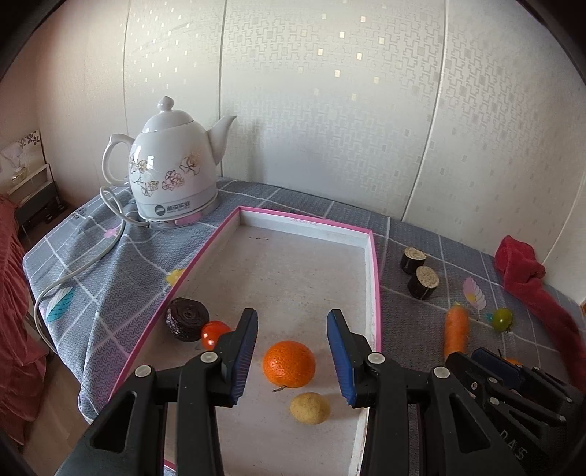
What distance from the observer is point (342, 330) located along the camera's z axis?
0.09 m

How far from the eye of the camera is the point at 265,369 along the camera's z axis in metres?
0.15

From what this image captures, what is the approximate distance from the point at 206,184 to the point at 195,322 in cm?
22.4

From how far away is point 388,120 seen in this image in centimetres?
28.5

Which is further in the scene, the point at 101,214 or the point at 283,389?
the point at 101,214

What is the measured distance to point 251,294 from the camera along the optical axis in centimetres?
22.8

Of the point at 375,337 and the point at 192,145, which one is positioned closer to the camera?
the point at 375,337

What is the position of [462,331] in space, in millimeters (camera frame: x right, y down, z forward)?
(177, 79, 173)

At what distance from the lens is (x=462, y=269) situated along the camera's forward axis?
284mm

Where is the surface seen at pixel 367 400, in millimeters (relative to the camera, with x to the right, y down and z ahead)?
(26, 49, 61)

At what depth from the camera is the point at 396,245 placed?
1.028ft

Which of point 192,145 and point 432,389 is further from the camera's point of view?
point 192,145

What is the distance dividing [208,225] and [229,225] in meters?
0.05

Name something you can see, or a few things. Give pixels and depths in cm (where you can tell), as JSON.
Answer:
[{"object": "red cherry tomato", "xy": [213, 333]}, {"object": "white kettle", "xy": [171, 168], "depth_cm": 25.9}, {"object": "green tomato", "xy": [502, 319]}, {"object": "carrot", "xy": [455, 335], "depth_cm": 17.4}, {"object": "small yellow fruit", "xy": [310, 408], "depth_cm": 12.8}, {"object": "tangerine", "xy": [289, 363], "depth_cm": 14.1}]

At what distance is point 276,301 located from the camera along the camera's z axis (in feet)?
0.73

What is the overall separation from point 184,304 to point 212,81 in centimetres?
42.6

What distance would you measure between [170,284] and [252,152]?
0.31 m

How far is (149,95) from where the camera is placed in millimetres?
383
